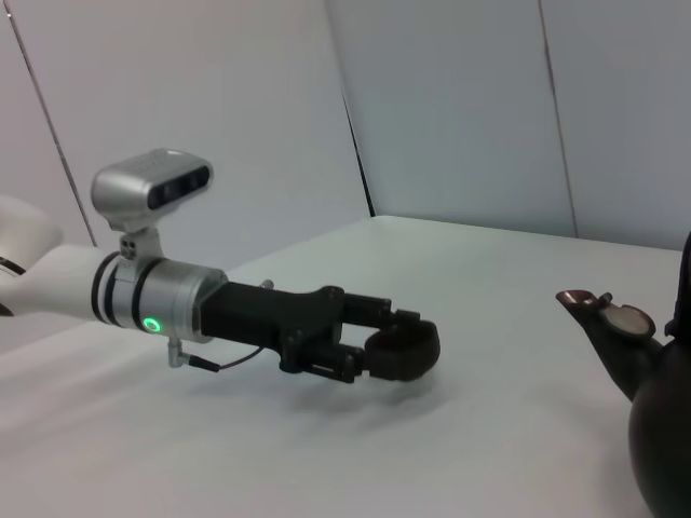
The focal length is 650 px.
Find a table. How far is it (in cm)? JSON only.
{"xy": [324, 452], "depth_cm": 41.4}
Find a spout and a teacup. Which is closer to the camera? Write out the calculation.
Spout: at (598, 313), depth: about 32.5 cm
Teacup: at (402, 349), depth: about 43.1 cm
Compare the depths: 32.5 < 43.1
Closer to the camera: spout
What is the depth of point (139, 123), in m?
0.829
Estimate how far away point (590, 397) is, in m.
0.405
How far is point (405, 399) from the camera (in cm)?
45.5
